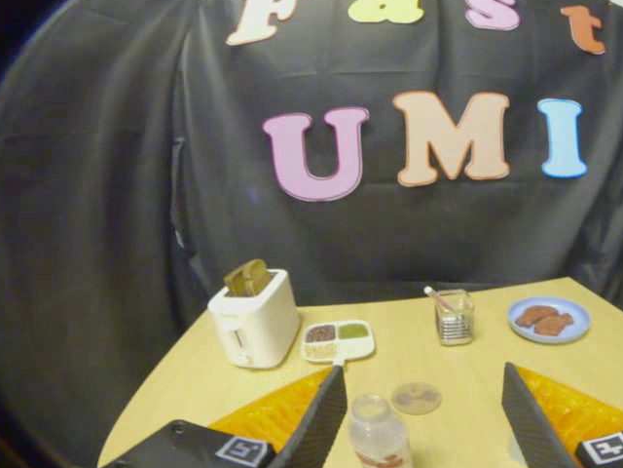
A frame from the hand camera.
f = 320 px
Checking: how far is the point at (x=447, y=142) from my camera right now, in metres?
0.785 metres from the camera.
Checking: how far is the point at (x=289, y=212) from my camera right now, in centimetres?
The depth is 93.4 centimetres.
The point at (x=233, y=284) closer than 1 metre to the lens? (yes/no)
Yes.
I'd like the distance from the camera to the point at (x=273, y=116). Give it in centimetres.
Maybe 87.3 centimetres.
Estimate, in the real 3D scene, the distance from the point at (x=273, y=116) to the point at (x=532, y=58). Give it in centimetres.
roughly 80.7 centimetres
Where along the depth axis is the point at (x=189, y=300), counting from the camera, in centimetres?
Close to 103.1 centimetres.
